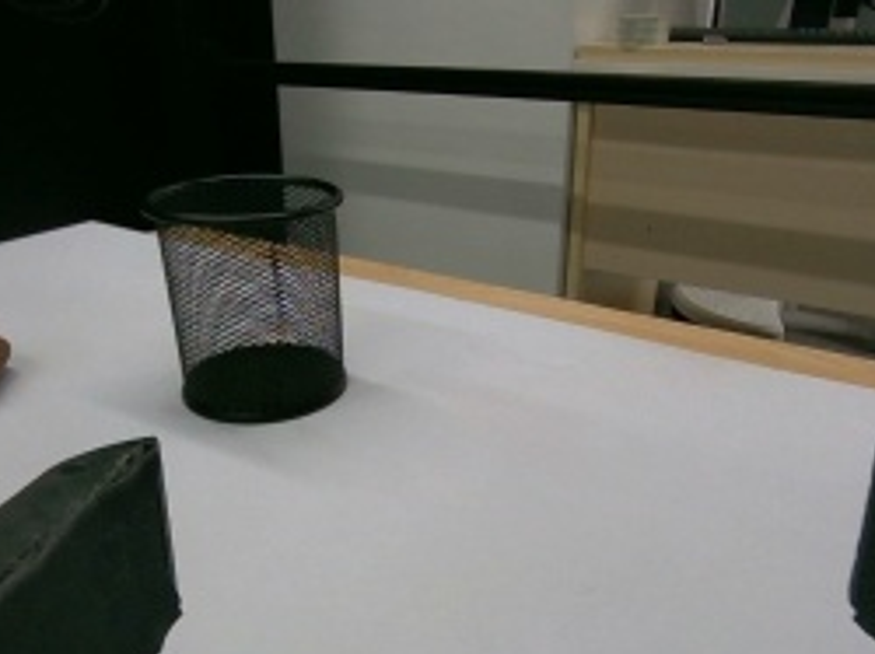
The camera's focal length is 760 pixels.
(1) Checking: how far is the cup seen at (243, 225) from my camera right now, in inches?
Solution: Somewhere near 12.3 in.
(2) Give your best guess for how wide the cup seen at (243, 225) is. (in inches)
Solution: I'd put it at 3.0 in.
